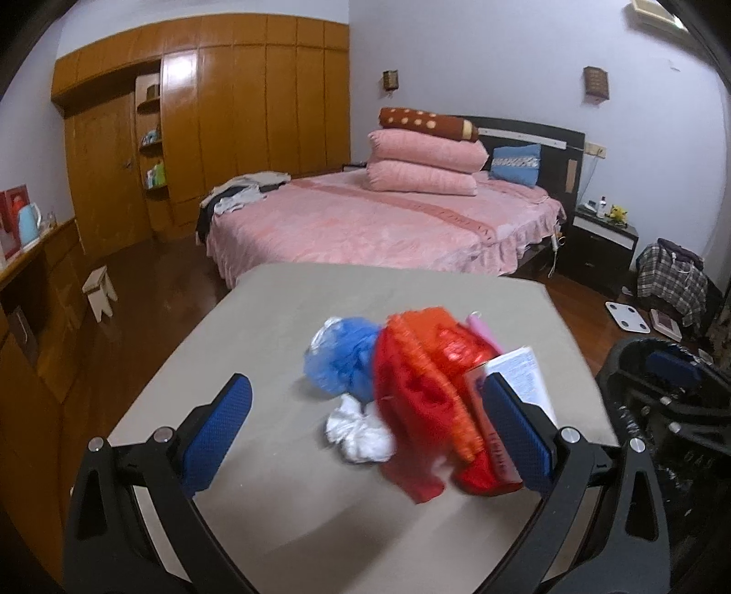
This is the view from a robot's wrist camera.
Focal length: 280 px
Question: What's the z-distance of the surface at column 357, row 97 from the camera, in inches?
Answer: Roughly 114.6 in

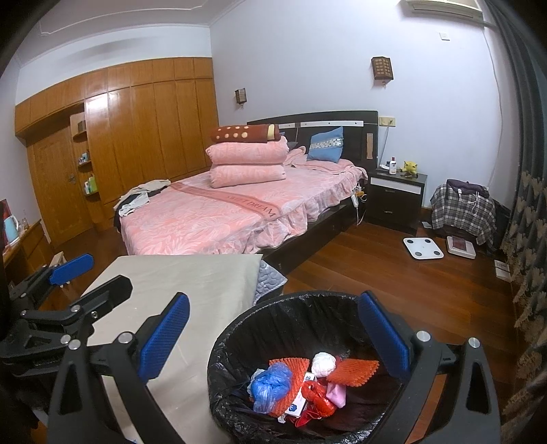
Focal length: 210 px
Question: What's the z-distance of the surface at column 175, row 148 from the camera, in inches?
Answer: Roughly 118.5 in

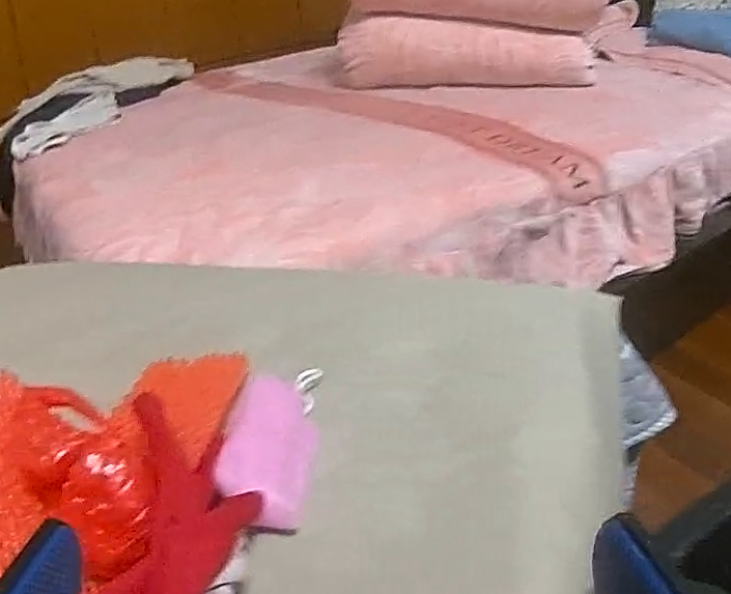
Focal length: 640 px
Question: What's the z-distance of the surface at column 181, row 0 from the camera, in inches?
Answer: Roughly 117.0 in

